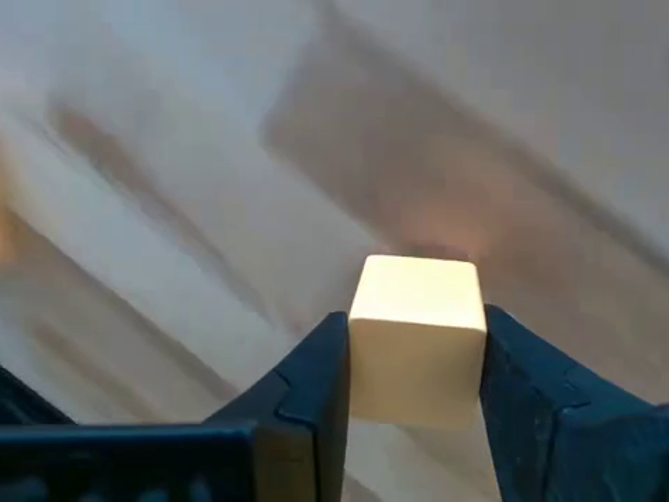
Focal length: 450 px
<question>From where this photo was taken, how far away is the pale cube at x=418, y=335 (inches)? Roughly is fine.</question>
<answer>4</answer>
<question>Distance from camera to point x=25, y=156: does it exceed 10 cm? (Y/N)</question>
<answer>Y</answer>
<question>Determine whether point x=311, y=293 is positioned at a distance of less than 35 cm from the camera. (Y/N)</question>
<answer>Y</answer>
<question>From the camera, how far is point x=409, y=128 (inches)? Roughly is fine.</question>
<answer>4</answer>
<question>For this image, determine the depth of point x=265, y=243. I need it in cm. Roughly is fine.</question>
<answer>14</answer>
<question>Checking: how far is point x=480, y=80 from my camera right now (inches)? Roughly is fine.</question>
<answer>4</answer>
